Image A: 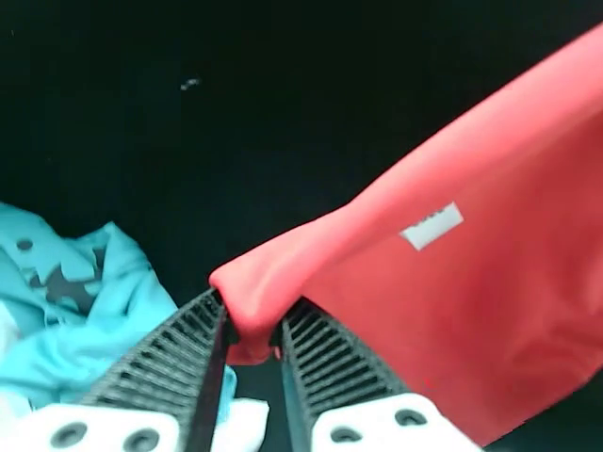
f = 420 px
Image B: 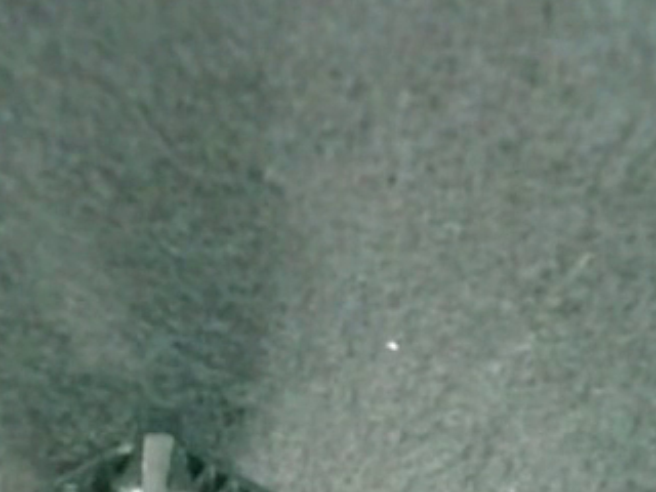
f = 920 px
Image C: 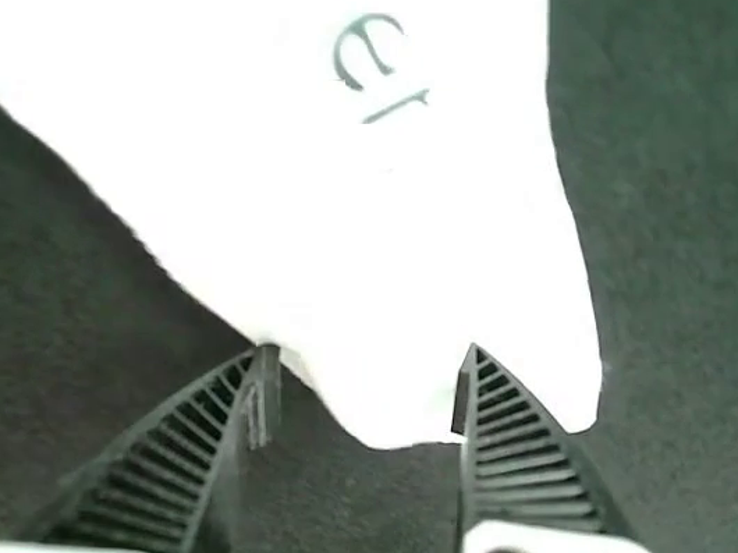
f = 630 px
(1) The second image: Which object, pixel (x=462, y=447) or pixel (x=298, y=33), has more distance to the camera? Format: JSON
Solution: {"result": "pixel (x=462, y=447)"}
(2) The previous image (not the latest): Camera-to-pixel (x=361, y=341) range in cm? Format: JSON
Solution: {"result_cm": 14.6}
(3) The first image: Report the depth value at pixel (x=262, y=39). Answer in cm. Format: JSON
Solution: {"result_cm": 33.9}
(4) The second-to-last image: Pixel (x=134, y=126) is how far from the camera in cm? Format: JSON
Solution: {"result_cm": 13.0}
